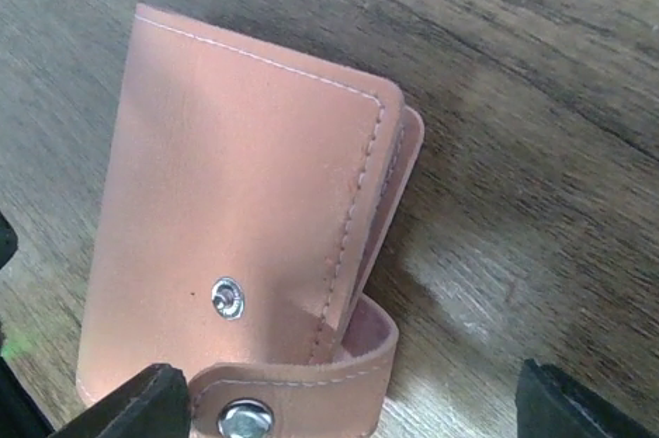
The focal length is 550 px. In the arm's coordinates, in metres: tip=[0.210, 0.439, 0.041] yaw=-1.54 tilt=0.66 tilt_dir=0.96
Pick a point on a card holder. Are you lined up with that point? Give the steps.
Card holder: at (263, 160)
Spot straight below the gripper: (367, 386)
Error right in the picture ≈ -0.021 m
Error up in the picture ≈ 0.041 m
Picture right, in the arm's axes = (cos(yaw), sin(yaw)) = (cos(-1.54), sin(-1.54)) = (0.031, -1.000)
Picture up, in the arm's axes = (-sin(yaw), cos(yaw)) = (1.000, 0.031)
Move = error right * picture right + error up * picture up = -0.021 * (0.031, -1.000) + 0.041 * (1.000, 0.031) = (0.040, 0.022) m
Target = tip + move = (0.210, 0.439) + (0.040, 0.022) = (0.250, 0.461) m
Distance to move = sqrt(0.040^2 + 0.022^2) = 0.046 m
Lined up (within 0.02 m)? 0.046 >= 0.02, so no
